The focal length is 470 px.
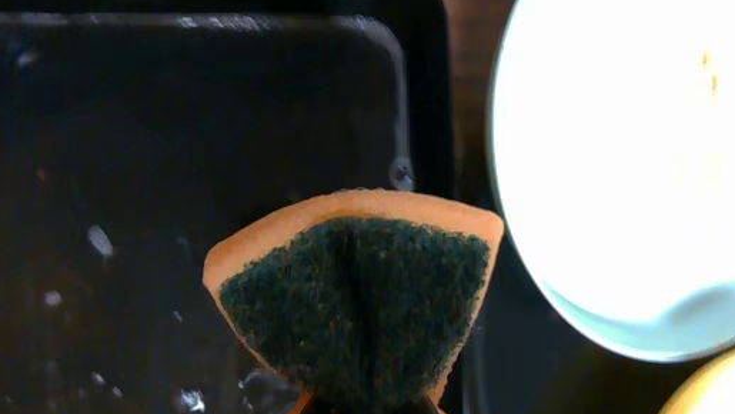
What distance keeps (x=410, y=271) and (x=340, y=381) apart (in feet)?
0.070

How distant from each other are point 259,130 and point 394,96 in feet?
0.187

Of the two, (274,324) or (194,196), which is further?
(194,196)

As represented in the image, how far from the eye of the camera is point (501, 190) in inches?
6.84

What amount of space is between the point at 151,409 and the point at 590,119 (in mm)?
208

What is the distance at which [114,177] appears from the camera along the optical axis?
17.4 cm

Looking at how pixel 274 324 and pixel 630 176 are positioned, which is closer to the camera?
pixel 274 324

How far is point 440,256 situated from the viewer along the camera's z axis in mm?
80

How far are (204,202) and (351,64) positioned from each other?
80 millimetres

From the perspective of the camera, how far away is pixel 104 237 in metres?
0.172

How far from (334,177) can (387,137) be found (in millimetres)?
28

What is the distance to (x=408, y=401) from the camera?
0.073 m

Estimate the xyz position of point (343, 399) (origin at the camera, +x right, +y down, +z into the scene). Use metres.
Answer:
(-0.004, 0.031, 0.073)

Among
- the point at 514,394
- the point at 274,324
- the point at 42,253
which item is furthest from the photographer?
the point at 514,394

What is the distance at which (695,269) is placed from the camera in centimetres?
20.9

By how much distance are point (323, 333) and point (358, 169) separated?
11.9 cm

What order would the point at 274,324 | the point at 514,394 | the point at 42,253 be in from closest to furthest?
the point at 274,324
the point at 42,253
the point at 514,394

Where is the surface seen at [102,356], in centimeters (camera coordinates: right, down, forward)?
(-9.9, 5.6, 16.9)

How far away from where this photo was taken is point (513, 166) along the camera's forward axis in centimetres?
17.3

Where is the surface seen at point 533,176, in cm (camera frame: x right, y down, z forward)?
(6.4, -1.2, 18.0)

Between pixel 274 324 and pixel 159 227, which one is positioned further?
pixel 159 227

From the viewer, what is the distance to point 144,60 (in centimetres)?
17.8

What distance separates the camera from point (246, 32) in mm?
185
